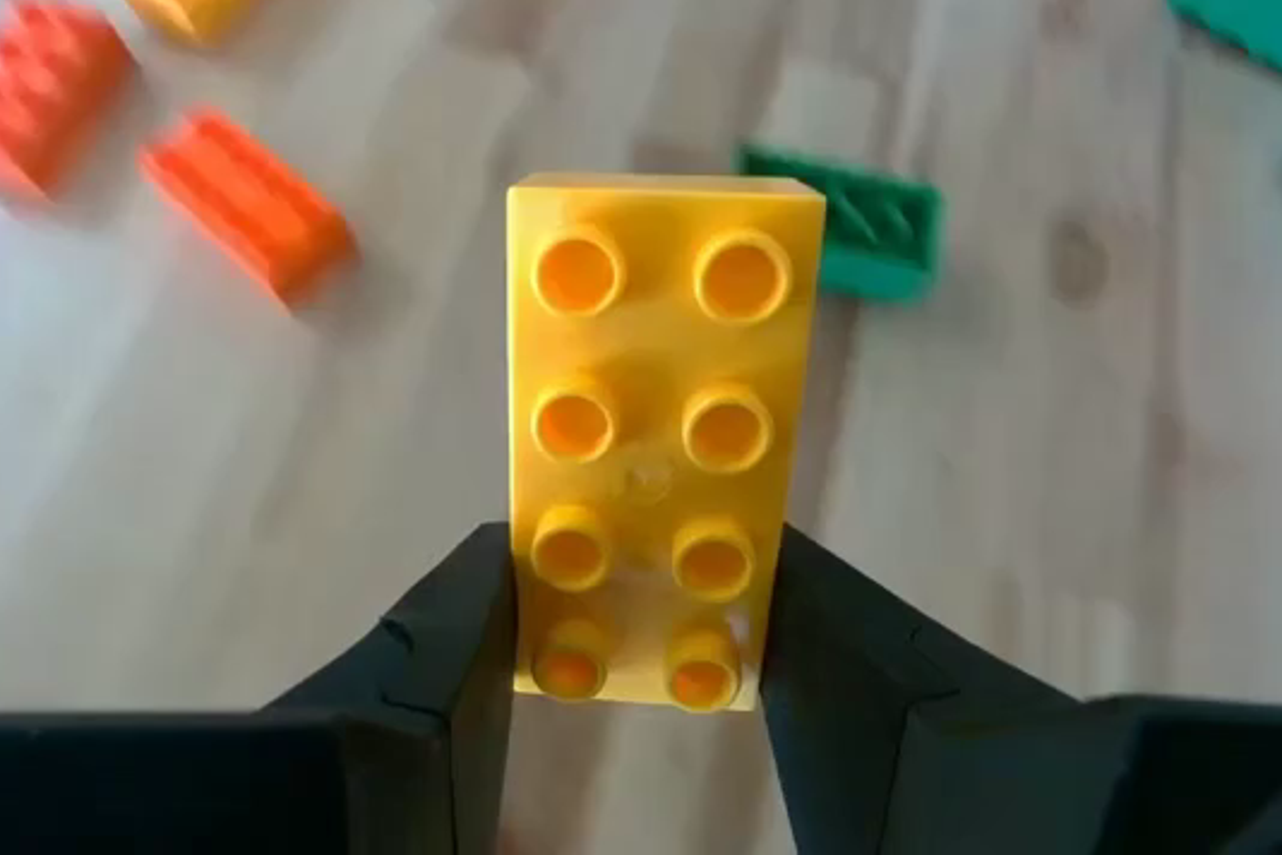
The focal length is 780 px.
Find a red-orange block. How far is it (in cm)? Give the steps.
Pixel: (246, 195)
Edge pixels: (175, 133), (326, 270)
Apparent span = sqrt((326 - 175)^2 + (270 - 133)^2) = 204 px
True span ≈ 6.5 cm
Distance = focal length * true span / apparent span = 780 * 6.5 / 204 = 24.9 cm
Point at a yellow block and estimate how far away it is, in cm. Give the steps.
Pixel: (661, 262)
Edge pixels: (510, 439), (793, 445)
Apparent span = sqrt((793 - 510)^2 + (445 - 439)^2) = 283 px
True span ≈ 3.1 cm
Distance = focal length * true span / apparent span = 780 * 3.1 / 283 = 8.5 cm
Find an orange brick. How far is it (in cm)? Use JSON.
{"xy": [42, 75], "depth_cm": 25.4}
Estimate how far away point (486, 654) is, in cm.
7.3
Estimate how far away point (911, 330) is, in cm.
24.5
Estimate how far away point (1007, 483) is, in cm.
22.9
